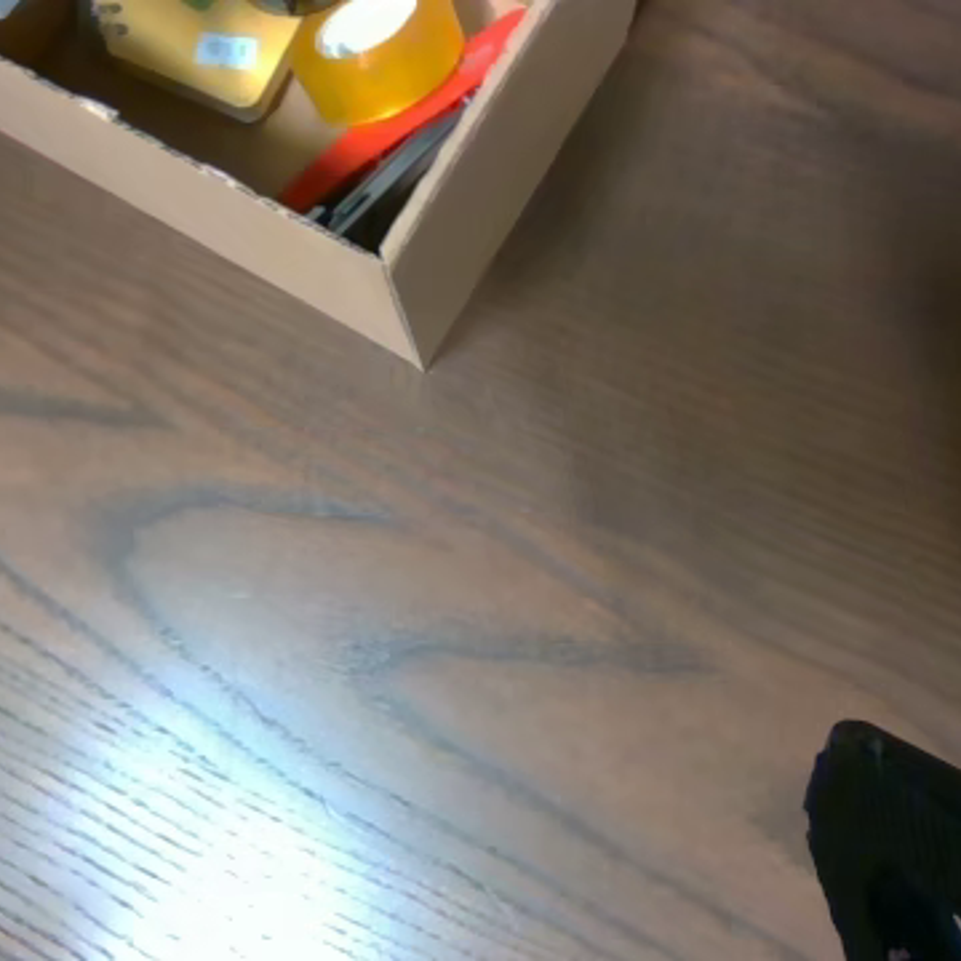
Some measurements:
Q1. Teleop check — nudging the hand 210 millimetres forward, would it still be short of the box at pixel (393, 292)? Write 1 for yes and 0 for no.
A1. 0

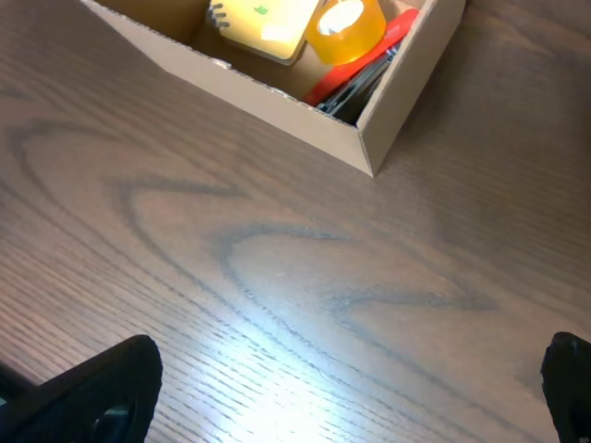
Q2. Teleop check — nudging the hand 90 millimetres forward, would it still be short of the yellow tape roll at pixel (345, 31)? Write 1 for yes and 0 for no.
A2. 1

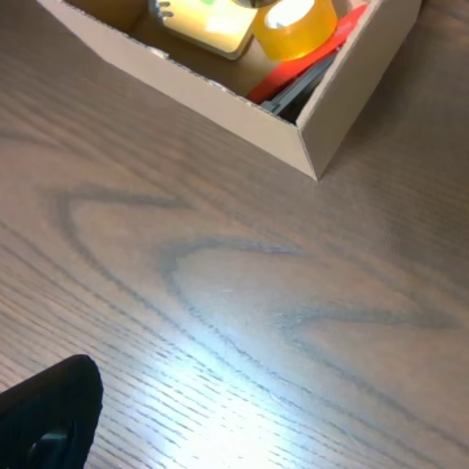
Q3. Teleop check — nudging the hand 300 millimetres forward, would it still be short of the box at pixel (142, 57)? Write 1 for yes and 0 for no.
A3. 0

